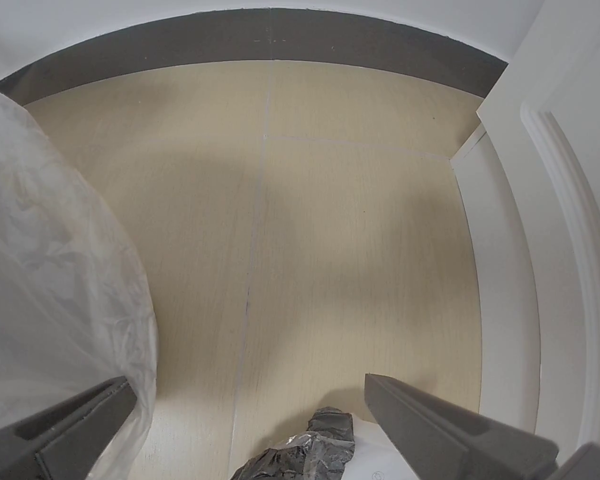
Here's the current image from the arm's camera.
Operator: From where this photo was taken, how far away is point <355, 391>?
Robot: Close to 8.2 in.
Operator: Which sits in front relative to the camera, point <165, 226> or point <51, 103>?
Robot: Point <165, 226> is nearer the lens.
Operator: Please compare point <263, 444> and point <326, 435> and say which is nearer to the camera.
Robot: The closer one is point <326, 435>.
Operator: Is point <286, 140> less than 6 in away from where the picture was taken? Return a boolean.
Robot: false
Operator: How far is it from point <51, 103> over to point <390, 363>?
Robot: Somewhere around 29.5 in.
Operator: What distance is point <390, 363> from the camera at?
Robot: Roughly 8.8 in.
